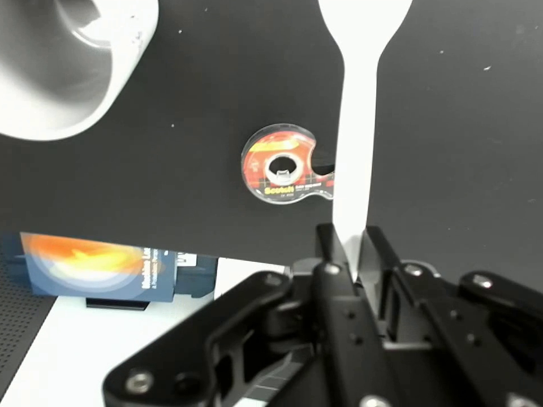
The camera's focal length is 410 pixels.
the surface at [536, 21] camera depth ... 29.0 centimetres
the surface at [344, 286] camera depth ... 11.8 centimetres
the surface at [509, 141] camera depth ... 34.1 centimetres
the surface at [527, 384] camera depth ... 7.4 centimetres
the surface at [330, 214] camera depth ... 37.3 centimetres
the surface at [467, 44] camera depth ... 29.8 centimetres
